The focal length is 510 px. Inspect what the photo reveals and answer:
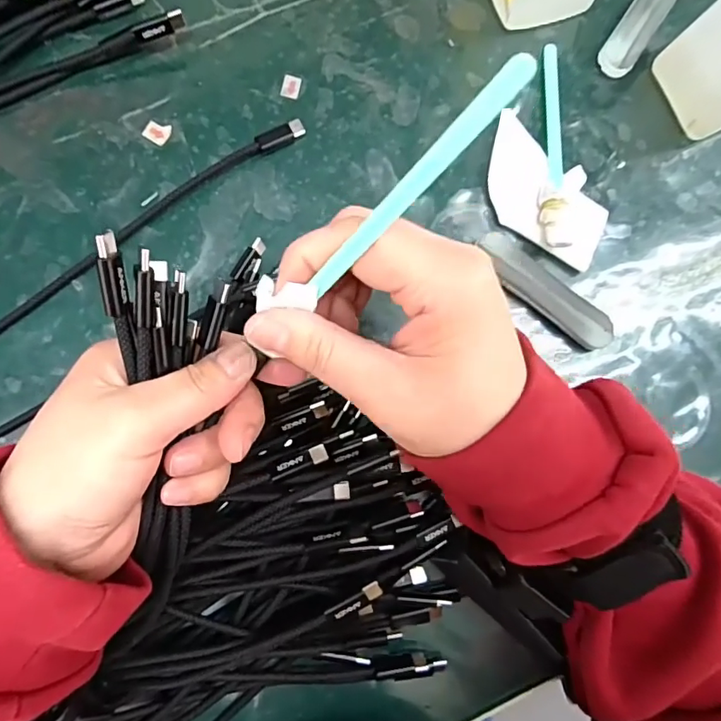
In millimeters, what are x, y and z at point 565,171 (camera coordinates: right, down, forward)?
(107, -99, 275)

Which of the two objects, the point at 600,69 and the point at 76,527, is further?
the point at 600,69

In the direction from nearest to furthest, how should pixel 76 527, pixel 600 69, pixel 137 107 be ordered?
1. pixel 76 527
2. pixel 137 107
3. pixel 600 69

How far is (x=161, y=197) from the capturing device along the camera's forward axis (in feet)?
0.850

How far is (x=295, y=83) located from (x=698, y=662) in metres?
0.319

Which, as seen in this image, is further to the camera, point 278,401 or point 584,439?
point 278,401

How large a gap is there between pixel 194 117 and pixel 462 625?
311mm

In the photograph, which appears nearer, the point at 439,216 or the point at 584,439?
the point at 584,439

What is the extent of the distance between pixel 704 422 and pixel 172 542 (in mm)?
275

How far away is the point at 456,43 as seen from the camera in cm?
29.0

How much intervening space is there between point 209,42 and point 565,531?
0.292 m

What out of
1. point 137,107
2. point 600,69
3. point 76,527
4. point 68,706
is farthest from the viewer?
point 600,69

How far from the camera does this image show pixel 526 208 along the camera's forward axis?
0.276 meters

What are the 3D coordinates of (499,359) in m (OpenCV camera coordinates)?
(0.044, 0.000, 0.165)

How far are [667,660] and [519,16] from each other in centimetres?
31.3

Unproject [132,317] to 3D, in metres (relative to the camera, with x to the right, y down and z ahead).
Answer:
(-0.076, -0.014, 0.164)

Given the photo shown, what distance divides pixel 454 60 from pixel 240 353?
215 mm

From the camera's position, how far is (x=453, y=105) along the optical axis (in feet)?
0.932

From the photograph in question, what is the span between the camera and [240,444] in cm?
17.7

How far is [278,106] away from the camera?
274 millimetres

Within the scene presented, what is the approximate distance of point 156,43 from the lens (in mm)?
270

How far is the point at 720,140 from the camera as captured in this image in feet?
0.990

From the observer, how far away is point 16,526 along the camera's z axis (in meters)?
0.149
